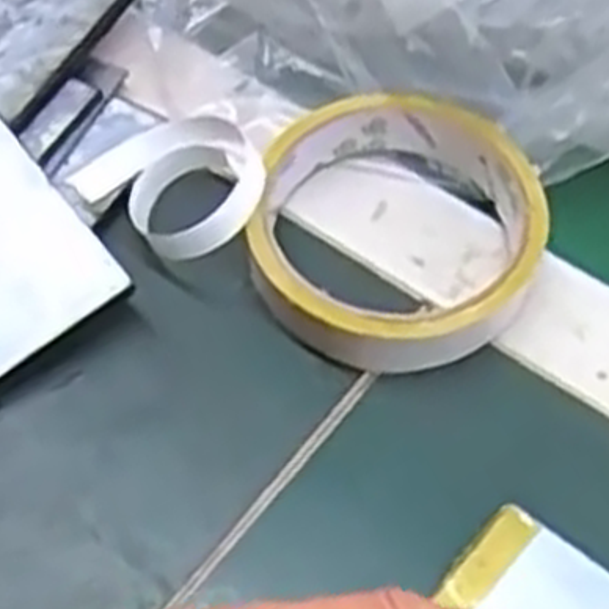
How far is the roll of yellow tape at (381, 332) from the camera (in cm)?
38.7
